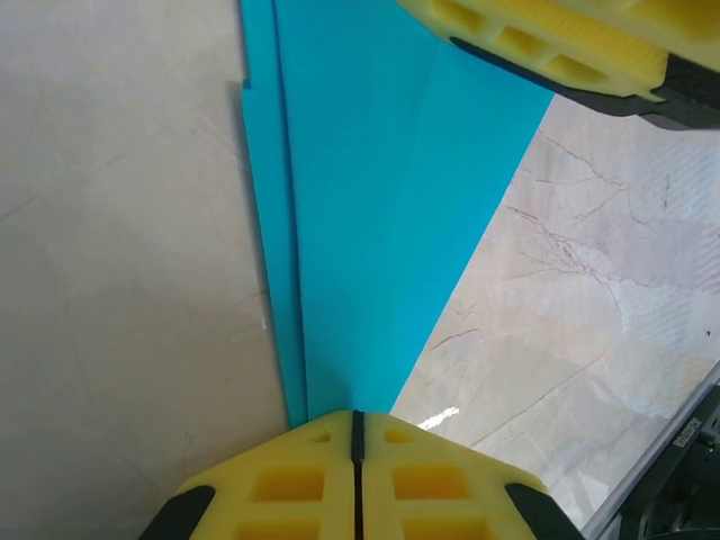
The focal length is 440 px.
[request] What's the z-distance of the paper seen at (371, 203) from the camera in cm? Return JSON.
[reply] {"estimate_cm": 9}
[request] From the camera's perspective on the wrist, up or down to point at the paper seen at (371, 203)? Return JSON.
[reply] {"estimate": "up"}
